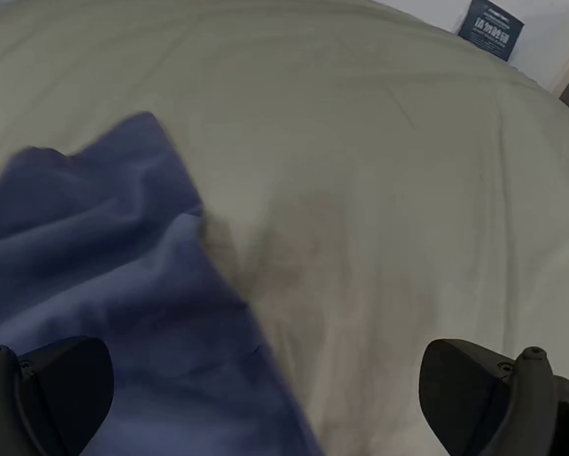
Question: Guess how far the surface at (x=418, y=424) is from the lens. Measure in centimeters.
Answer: 11.1 cm

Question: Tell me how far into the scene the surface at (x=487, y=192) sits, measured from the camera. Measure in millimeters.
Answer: 192 mm

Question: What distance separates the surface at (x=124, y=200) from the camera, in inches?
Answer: 5.5 in

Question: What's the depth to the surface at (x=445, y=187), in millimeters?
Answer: 186 mm

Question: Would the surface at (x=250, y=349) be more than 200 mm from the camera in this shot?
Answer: no

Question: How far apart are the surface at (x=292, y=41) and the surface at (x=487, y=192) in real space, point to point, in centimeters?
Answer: 24.8 cm

